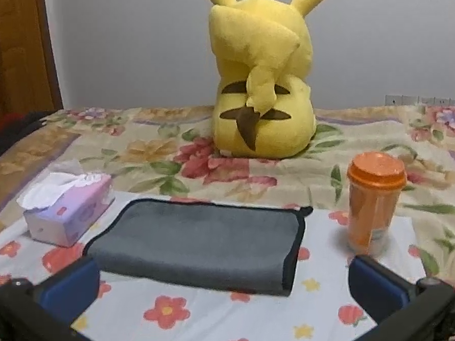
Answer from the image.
### With only the camera's flash as light, would the yellow plush toy receive more flash light than the orange cup?
No

### Is the x-value of the orange cup larger than that of the yellow plush toy in the image?
Yes

### When shrinking the frame from the left edge only, which survives the crop longest, the yellow plush toy or the orange cup?
The orange cup

### In a left-right mirrored copy of this photo, which side shows the tissue box at pixel x=61, y=223, right or left?
Right

### Which of the yellow plush toy or the orange cup survives longer if the picture is cropped downward from its top?
The orange cup

### Towing the orange cup and the yellow plush toy away from the lens together, is the orange cup the trailing one?
Yes

